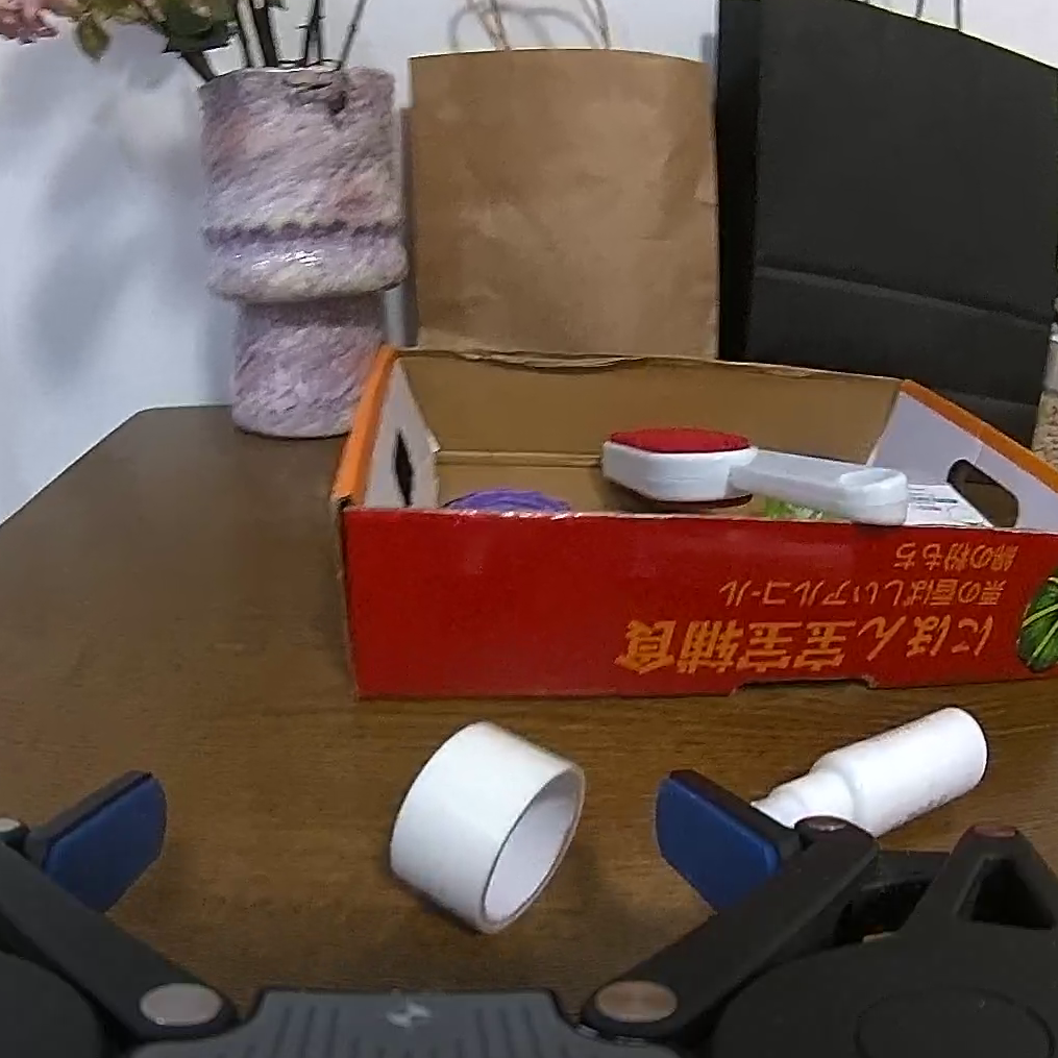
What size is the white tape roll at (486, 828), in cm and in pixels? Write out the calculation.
Real span ≈ 4.4 cm
Opposite edges: (440, 909), (529, 741)
Apparent span = √((529 − 440)² + (909 − 741)²) = 190 px
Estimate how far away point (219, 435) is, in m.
0.517
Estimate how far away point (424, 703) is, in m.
0.261
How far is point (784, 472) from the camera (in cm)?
27.1
